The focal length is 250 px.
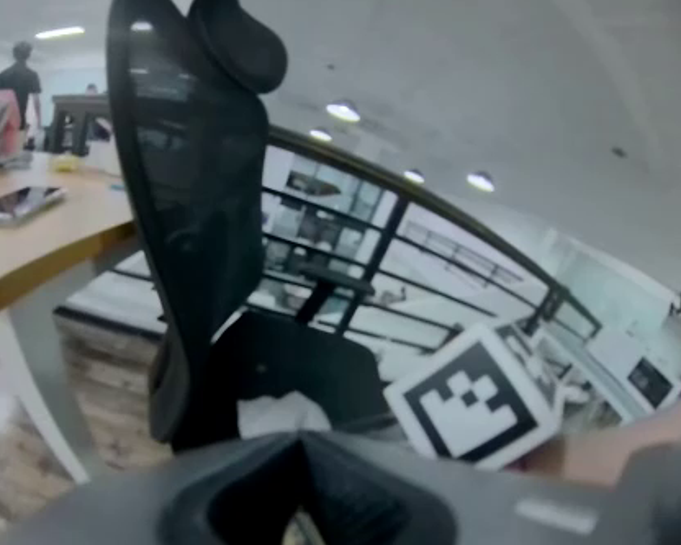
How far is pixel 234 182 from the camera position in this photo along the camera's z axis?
40.6 centimetres

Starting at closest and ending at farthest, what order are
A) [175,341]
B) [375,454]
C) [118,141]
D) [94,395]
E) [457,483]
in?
[457,483] < [375,454] < [118,141] < [175,341] < [94,395]

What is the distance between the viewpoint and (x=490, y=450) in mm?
90

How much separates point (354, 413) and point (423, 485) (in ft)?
1.788

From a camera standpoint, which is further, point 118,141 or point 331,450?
point 118,141

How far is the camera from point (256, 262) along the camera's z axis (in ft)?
1.892

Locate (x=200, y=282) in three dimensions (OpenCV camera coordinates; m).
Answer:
(-0.182, 0.009, 0.291)

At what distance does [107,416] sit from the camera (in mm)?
515

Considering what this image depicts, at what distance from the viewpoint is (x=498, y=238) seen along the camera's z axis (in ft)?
4.009

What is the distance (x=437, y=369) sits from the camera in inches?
4.71

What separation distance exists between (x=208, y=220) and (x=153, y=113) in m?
0.160

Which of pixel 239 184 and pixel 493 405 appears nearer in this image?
pixel 493 405

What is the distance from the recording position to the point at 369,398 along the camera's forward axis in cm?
58.5

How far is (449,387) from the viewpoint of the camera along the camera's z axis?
0.113 metres

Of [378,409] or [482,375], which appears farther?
[378,409]

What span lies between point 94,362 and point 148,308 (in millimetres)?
370

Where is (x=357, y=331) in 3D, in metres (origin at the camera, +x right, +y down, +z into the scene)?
(0.098, 0.317, 1.318)

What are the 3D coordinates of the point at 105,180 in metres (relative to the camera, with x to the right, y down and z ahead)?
(-0.478, -0.218, 0.375)

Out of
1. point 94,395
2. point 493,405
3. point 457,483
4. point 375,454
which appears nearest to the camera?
point 457,483

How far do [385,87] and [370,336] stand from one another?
4.633 m

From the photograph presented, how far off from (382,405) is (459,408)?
55.4 cm

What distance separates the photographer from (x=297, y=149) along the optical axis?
88.6 centimetres

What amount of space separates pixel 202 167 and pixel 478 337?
344 mm
